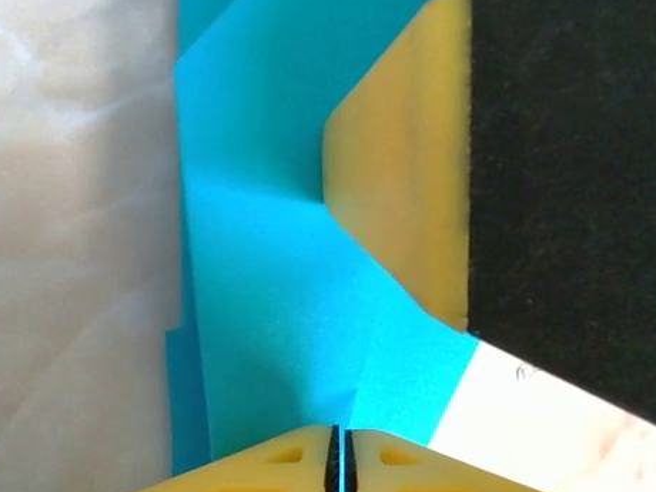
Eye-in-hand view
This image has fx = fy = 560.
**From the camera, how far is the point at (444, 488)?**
2.8 inches

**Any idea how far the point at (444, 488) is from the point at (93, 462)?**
2.1 inches

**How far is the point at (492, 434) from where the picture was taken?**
6.1 inches

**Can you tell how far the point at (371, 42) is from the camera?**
4.5 inches

